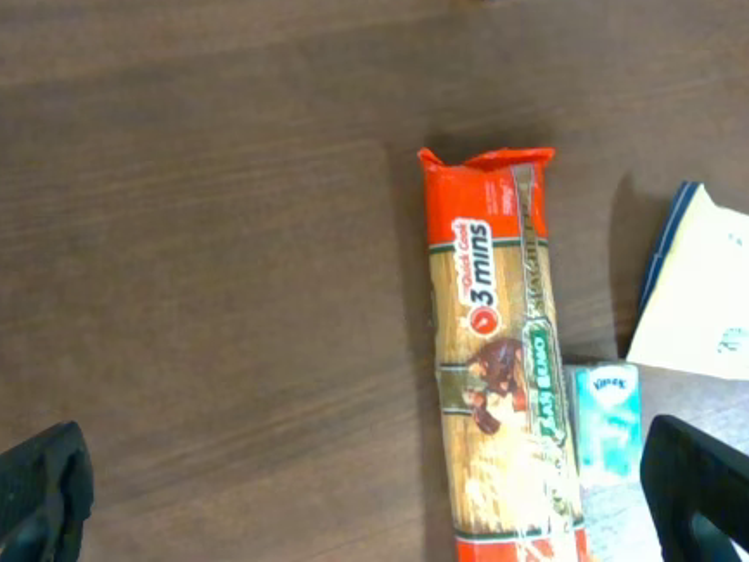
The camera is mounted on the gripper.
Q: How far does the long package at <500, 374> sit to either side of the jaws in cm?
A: Right by 8.2 cm.
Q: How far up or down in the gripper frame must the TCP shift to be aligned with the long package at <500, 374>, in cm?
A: Down by 15.1 cm.
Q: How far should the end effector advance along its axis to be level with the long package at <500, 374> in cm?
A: 21.2 cm.
